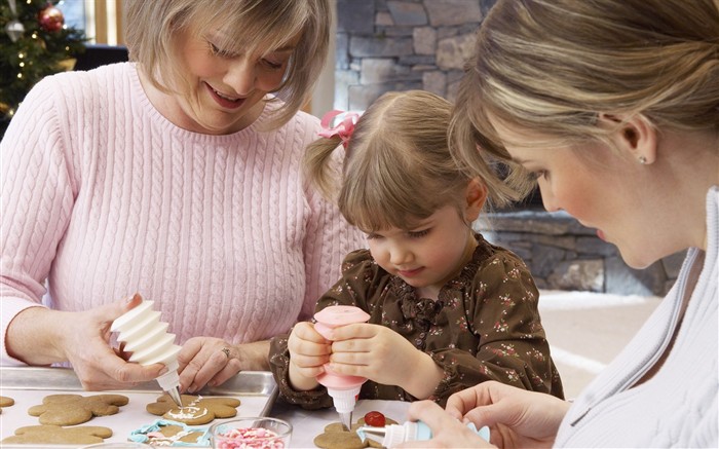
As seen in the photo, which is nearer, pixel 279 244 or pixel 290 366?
pixel 290 366

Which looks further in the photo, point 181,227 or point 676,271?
point 676,271

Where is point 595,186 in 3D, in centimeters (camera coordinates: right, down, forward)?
(26, -4, 92)

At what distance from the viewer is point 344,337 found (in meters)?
1.14

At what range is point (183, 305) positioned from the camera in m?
1.65

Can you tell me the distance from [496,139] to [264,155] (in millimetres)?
839

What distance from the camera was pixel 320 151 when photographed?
5.58 feet

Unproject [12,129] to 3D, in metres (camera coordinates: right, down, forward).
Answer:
(-0.68, -0.19, 1.65)

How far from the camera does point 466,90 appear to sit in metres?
1.04

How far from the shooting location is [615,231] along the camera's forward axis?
0.94 meters

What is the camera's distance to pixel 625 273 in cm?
573

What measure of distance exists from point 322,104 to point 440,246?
457 centimetres

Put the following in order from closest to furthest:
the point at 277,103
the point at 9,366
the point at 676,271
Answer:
the point at 9,366 → the point at 277,103 → the point at 676,271

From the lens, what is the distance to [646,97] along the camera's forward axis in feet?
2.76

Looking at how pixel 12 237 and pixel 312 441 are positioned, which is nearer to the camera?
pixel 312 441

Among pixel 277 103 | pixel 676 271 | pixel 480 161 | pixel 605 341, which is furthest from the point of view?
pixel 676 271

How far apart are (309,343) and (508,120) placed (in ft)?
1.42

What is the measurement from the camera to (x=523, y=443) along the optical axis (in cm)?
119

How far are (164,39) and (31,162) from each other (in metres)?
0.36

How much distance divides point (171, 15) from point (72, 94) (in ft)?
1.02

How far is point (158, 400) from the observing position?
1310 millimetres

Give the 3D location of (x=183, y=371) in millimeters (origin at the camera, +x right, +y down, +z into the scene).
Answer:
(-291, 243, 1388)

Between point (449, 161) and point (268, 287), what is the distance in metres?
0.46
